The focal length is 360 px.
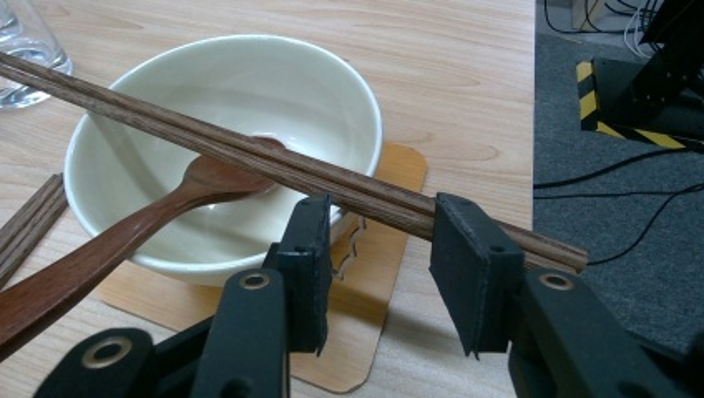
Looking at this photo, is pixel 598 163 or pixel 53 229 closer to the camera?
pixel 53 229

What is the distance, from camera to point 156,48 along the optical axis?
0.922 feet

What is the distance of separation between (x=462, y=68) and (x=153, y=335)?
258mm

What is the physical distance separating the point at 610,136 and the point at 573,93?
0.186 m

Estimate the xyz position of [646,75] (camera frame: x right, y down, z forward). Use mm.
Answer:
(870, -363, 1052)

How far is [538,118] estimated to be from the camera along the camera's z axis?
1073 millimetres

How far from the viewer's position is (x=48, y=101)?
0.249 metres

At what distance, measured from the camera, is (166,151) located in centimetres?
17.7

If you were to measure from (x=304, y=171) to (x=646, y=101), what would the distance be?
1.346 meters

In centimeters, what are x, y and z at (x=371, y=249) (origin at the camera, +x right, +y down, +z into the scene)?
(1.0, 2.6, 18.6)

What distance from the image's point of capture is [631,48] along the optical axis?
125.4 centimetres

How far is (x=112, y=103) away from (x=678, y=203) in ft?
3.962

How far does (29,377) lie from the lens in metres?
0.156

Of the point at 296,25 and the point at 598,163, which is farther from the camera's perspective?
the point at 598,163

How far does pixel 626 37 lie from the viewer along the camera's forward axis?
1292mm

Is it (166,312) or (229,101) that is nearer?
(166,312)

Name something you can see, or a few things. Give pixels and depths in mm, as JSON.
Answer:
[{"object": "wooden coaster", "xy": [391, 274], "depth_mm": 179}, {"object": "cream bowl", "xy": [224, 92], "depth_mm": 186}, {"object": "brown wooden spoon", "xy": [125, 241], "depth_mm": 108}]

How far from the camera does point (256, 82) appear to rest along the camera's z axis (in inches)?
7.32
